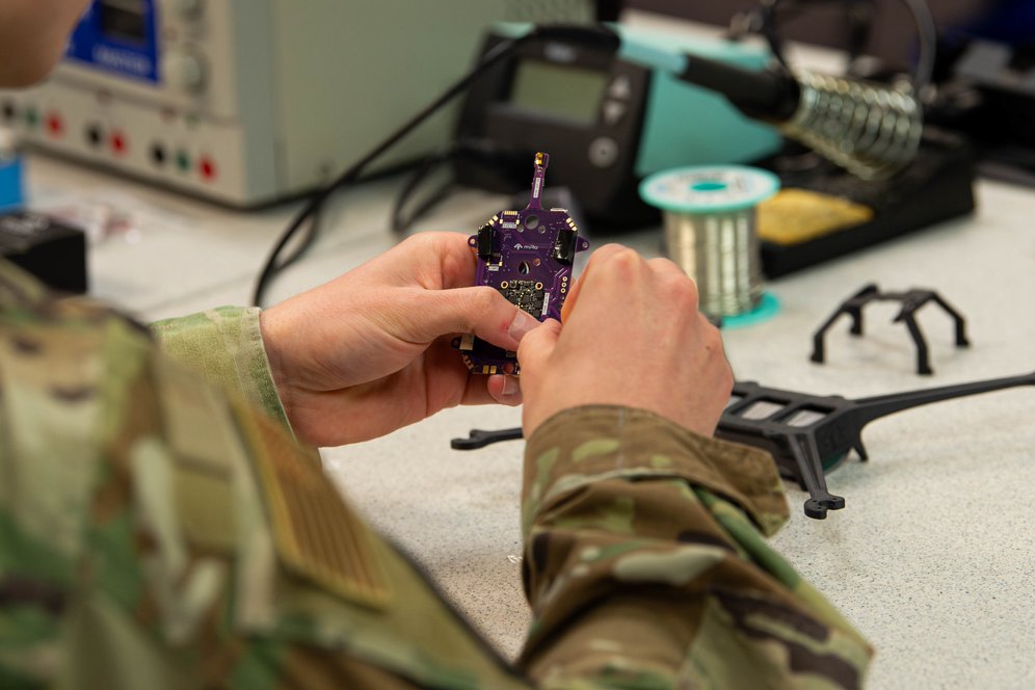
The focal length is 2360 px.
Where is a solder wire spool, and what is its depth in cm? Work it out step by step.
Pixel: (716, 235)
Edges: (691, 166), (747, 322)
Size in the image = √((747 - 691)² + (322 - 166)²) = 166 px
Actual size ≈ 7.3 cm
Distance = focal length · actual size / size in the image = 2360 · 7.3 / 166 = 103.8 cm
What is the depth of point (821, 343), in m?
0.991
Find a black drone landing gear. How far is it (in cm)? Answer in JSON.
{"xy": [814, 427], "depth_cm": 88.8}
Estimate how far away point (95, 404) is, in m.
0.611
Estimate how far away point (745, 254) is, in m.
1.036
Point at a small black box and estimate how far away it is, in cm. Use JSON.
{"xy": [35, 247], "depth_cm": 105.7}
